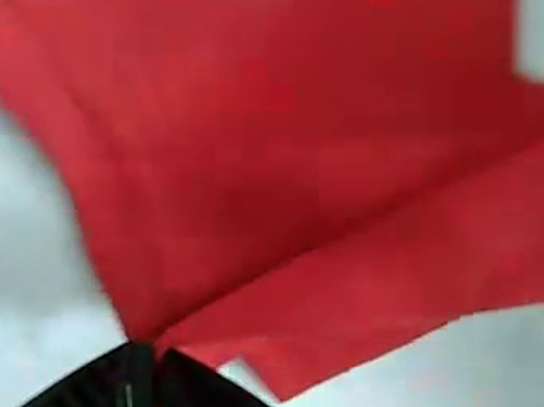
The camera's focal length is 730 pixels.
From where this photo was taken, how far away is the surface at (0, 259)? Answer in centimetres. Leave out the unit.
15.9
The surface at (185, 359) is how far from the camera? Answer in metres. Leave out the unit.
0.128
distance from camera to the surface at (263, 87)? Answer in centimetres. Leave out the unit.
14.7
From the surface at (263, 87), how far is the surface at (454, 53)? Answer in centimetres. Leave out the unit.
3.7
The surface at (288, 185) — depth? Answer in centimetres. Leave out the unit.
15.6
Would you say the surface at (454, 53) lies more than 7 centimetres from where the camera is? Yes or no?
yes
